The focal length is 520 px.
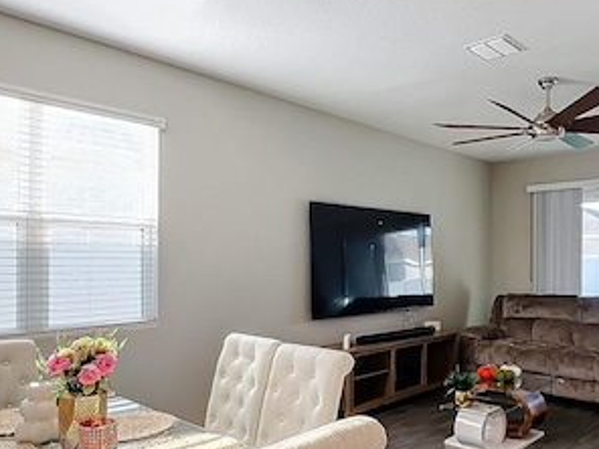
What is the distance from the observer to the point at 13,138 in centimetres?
321

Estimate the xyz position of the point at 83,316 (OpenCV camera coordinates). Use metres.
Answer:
(-1.27, 0.58, 3.36)

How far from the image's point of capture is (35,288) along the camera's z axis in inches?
127

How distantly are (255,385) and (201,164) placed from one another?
198cm

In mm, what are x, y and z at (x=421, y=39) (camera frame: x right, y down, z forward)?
(772, -1114, 3161)

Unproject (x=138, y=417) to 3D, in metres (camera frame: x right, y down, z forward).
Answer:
(-0.65, 0.82, 2.23)

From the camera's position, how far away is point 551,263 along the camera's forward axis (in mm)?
5976

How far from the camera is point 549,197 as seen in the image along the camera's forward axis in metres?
6.06

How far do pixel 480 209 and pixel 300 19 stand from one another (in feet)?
14.1

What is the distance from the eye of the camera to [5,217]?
315 centimetres

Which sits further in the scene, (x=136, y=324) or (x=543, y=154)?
(x=543, y=154)

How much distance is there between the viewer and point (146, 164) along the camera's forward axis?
3687mm

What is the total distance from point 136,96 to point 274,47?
0.97 meters

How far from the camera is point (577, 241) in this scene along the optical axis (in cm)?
579

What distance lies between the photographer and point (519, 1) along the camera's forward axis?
8.59 feet

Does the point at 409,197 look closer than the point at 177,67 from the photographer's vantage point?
No

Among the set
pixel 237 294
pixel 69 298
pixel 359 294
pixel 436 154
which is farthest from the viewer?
pixel 436 154

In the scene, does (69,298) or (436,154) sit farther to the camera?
(436,154)

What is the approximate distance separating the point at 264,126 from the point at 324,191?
810 mm

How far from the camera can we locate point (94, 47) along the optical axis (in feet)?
11.6

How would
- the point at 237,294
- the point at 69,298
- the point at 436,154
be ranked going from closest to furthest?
the point at 69,298 → the point at 237,294 → the point at 436,154

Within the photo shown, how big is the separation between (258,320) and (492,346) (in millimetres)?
2526

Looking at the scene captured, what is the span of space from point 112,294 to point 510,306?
4.08 m
